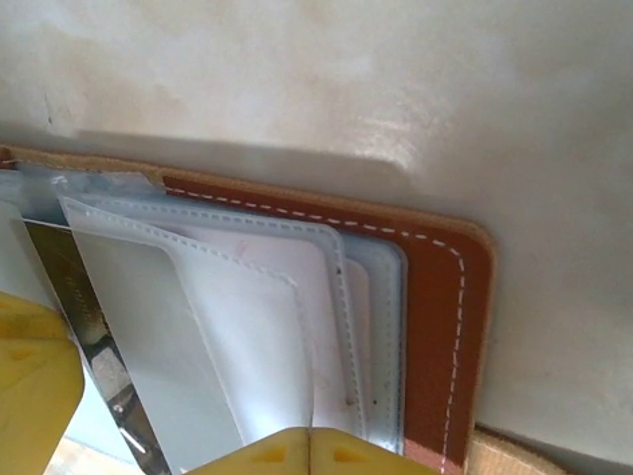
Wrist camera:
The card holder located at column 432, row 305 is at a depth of 0.077 m.
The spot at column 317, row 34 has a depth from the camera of 0.071 m.
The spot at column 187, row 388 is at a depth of 0.110 m.
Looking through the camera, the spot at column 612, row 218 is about 0.064 m away.
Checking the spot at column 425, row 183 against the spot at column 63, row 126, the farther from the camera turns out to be the spot at column 63, row 126.
